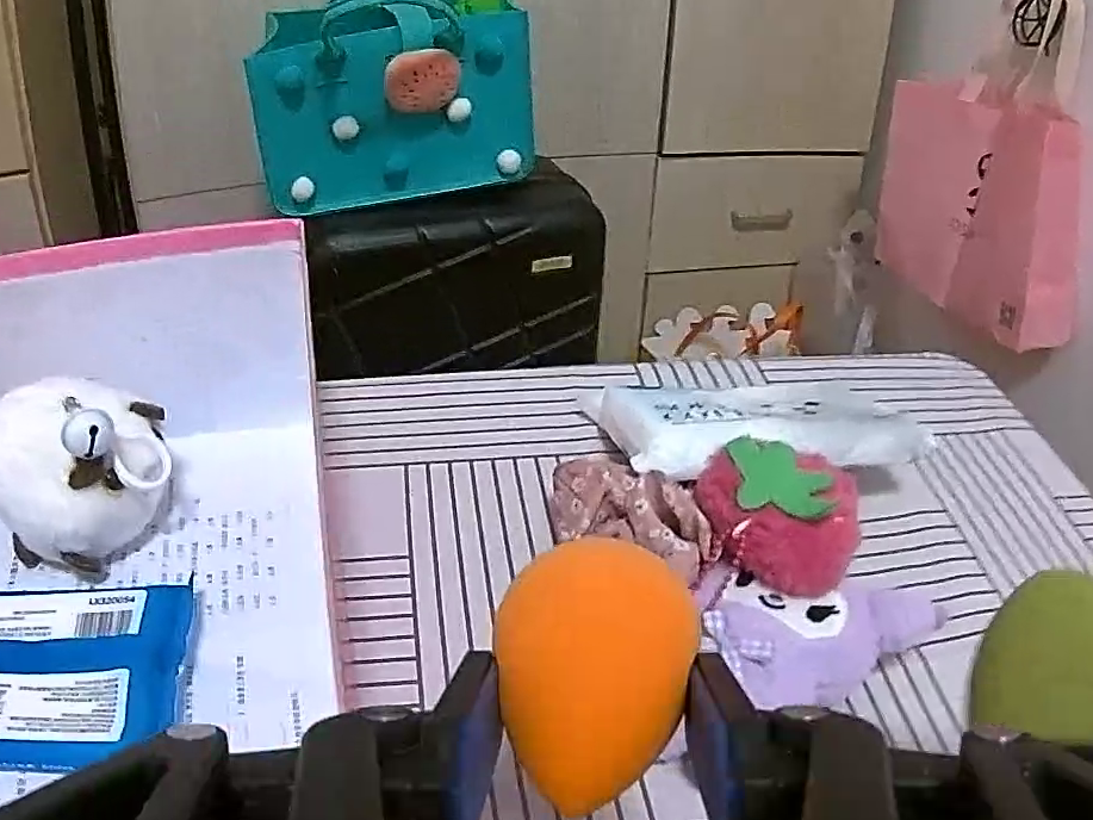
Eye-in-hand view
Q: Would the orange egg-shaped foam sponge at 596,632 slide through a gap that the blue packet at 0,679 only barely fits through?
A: yes
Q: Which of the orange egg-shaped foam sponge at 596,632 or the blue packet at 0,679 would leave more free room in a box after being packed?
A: the orange egg-shaped foam sponge
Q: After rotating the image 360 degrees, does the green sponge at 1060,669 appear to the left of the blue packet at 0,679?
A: no
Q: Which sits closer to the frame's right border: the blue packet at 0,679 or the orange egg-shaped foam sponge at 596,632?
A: the orange egg-shaped foam sponge
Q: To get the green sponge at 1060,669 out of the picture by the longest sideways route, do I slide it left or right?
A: left
